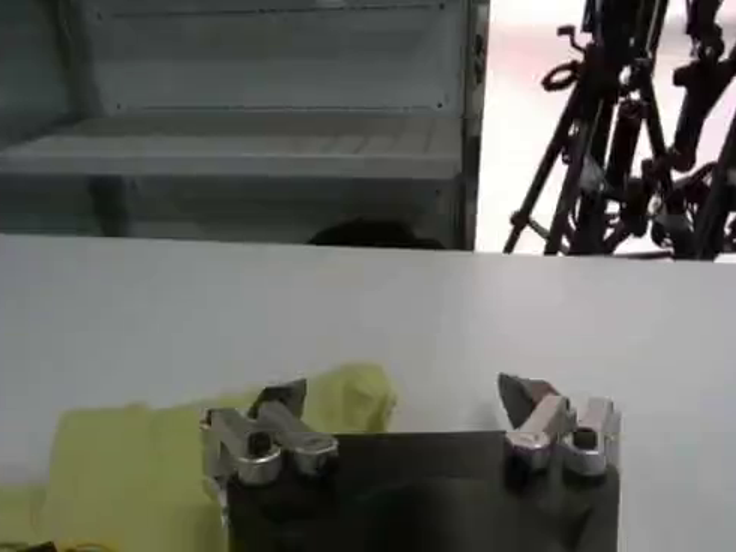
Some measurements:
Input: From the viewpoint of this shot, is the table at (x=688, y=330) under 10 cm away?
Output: No
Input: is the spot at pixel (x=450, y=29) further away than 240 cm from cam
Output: No
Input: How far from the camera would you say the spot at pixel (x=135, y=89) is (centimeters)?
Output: 117.6 cm
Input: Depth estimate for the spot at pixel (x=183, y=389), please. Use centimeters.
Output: 24.2 cm
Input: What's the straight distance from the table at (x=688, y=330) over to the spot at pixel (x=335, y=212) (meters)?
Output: 0.986 m
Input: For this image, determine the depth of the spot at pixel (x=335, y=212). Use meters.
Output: 1.200 m
